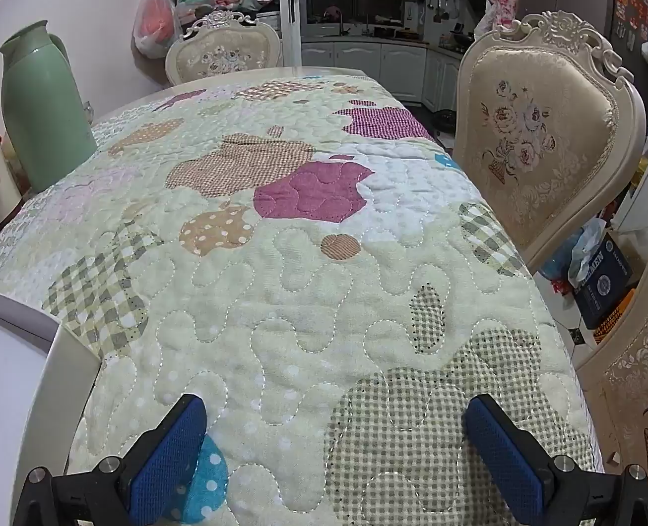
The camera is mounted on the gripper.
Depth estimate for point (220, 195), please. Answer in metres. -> 0.211 metres
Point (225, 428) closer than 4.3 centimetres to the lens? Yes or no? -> no
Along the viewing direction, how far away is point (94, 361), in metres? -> 0.113 metres
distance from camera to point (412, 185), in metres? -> 0.209 metres
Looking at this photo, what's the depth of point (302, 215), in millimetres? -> 187 millimetres
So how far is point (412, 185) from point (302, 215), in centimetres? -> 8.3 centimetres
